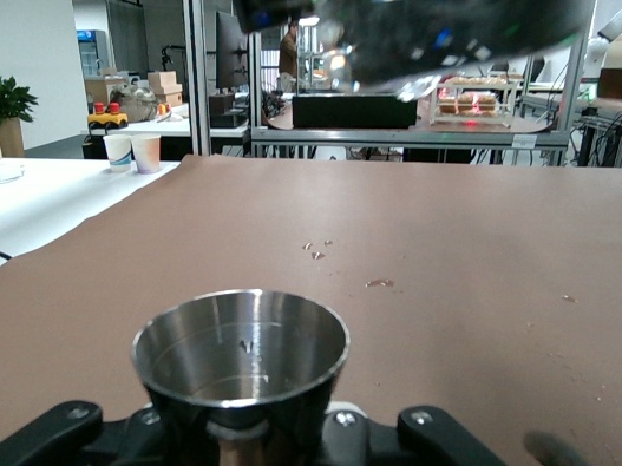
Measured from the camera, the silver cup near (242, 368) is 13.9 cm away.
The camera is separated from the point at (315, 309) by 13.4 cm.
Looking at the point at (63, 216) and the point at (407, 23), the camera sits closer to the point at (407, 23).
